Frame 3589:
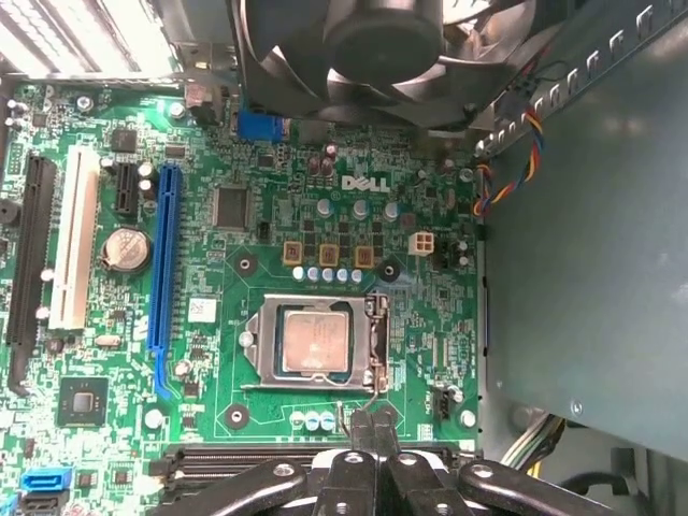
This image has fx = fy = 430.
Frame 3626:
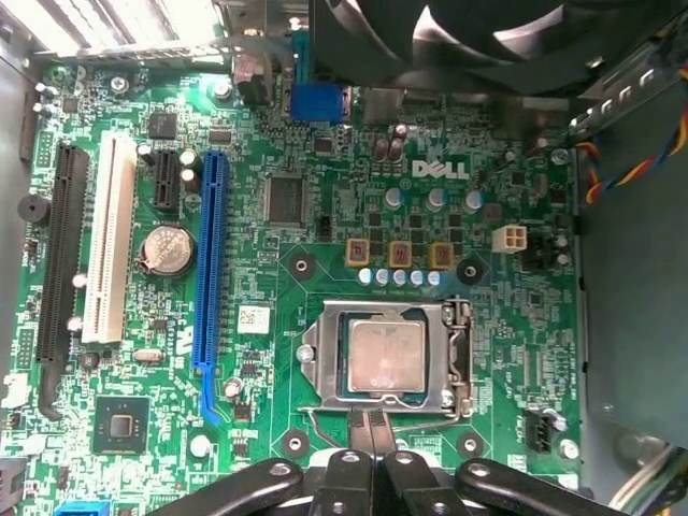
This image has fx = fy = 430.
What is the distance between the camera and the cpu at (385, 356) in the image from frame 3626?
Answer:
The cpu at (385, 356) in the image from frame 3626 is at a depth of 7.0 in.
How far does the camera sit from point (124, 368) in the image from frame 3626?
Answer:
Point (124, 368) in the image from frame 3626 appears at a camera distance of 6.9 in.
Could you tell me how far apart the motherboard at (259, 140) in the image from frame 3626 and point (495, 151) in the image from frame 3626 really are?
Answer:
Taking depth into account, the motherboard at (259, 140) in the image from frame 3626 and point (495, 151) in the image from frame 3626 are 4.3 in apart.
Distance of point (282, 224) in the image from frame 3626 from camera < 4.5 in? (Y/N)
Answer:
N
